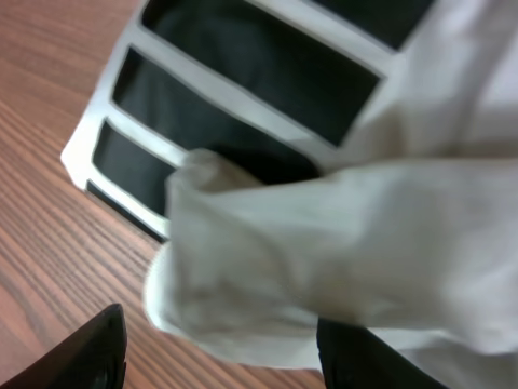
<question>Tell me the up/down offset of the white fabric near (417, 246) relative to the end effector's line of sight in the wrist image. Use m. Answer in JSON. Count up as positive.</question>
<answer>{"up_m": 0.027}</answer>
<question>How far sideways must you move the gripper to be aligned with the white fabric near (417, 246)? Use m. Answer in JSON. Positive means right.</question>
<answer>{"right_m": 0.043}</answer>
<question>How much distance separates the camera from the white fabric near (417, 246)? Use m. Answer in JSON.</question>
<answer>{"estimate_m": 0.079}</answer>
